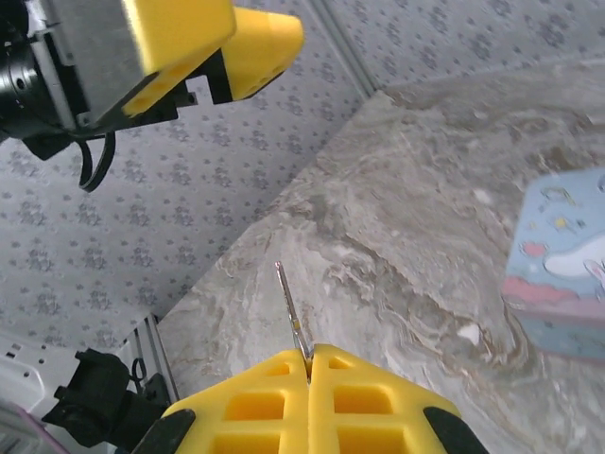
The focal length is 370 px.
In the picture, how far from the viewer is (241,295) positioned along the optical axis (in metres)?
0.612

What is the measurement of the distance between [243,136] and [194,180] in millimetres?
141

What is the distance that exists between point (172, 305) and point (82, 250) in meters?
0.215

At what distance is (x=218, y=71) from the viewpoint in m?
0.236

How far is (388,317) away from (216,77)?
0.296 meters

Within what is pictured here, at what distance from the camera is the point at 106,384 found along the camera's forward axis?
17.26 inches

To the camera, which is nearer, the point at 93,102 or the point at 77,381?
the point at 93,102

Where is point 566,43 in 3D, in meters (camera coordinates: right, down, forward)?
(0.374, -0.261, 0.520)

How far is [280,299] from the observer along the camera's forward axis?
1.779ft

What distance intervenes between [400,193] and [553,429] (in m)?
0.345

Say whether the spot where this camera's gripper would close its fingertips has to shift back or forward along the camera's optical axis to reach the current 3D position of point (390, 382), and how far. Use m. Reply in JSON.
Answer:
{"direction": "back", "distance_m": 0.021}

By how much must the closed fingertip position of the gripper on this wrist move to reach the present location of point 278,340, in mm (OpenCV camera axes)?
(-34, 113, 392)

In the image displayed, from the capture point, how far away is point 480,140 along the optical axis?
1.669ft

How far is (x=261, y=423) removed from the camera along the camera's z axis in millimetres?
60

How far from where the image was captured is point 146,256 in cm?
75.6

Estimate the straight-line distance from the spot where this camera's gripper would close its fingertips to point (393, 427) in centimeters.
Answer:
3.7

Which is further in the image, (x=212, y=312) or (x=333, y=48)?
(x=333, y=48)

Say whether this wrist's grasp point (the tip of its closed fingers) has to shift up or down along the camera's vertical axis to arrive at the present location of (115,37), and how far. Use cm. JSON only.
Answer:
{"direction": "up", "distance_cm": 10.5}

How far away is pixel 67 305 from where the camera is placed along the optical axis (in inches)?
27.83

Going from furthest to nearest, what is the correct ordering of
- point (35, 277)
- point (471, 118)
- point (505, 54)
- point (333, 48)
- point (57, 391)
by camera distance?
point (333, 48) > point (35, 277) > point (505, 54) > point (471, 118) > point (57, 391)

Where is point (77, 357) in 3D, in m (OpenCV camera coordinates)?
(-0.271, 0.156, 0.437)

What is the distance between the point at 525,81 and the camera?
1.764 feet

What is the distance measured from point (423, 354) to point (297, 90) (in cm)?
66.1

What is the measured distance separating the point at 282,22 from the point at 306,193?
0.507m

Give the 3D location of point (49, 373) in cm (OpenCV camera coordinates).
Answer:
(-28.2, 16.2, 40.6)

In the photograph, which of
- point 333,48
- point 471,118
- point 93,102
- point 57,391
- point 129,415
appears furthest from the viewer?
point 333,48

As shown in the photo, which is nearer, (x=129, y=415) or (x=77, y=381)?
(x=77, y=381)
